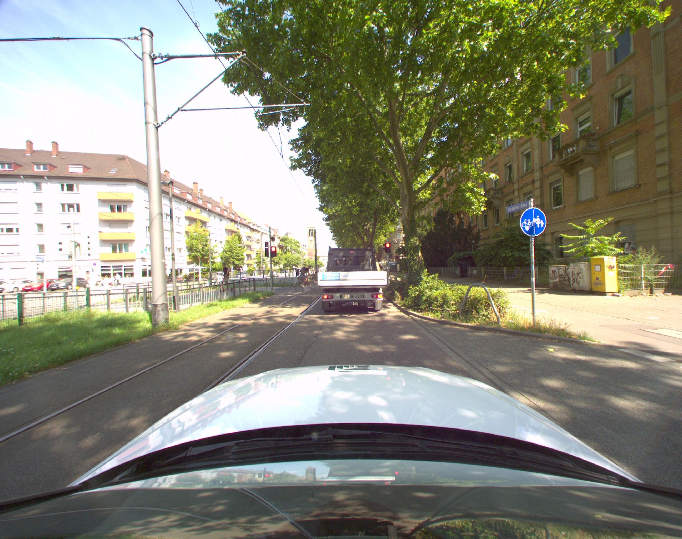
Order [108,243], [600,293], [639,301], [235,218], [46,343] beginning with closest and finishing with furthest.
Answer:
[46,343] → [639,301] → [600,293] → [108,243] → [235,218]

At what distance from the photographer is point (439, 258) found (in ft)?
89.8

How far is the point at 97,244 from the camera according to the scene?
36757mm

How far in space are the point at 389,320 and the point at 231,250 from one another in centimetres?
4685

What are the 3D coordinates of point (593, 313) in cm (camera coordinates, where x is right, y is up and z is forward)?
(662, -119, 681)

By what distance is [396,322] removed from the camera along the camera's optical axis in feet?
22.9

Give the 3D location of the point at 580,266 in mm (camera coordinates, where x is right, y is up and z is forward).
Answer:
(8808, 35, 9580)

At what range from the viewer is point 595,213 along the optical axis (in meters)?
15.6

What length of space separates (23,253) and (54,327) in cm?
4661

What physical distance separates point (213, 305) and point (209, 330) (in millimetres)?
3714

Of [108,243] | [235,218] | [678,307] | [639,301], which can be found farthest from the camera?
[235,218]

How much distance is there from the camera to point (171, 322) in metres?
6.81

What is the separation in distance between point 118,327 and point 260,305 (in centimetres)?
480

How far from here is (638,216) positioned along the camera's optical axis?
43.7ft

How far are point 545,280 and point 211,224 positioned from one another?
205ft

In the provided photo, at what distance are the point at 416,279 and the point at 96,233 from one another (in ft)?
154

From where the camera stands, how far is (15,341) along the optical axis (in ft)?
18.0

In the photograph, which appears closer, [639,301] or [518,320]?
[518,320]

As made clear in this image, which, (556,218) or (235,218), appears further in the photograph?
(235,218)

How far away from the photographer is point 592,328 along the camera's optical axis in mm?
5304

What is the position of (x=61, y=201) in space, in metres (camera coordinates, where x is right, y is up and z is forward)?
(-39.99, 9.17, 35.85)

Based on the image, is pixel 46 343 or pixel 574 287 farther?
pixel 574 287

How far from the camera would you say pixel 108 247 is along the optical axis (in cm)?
3707
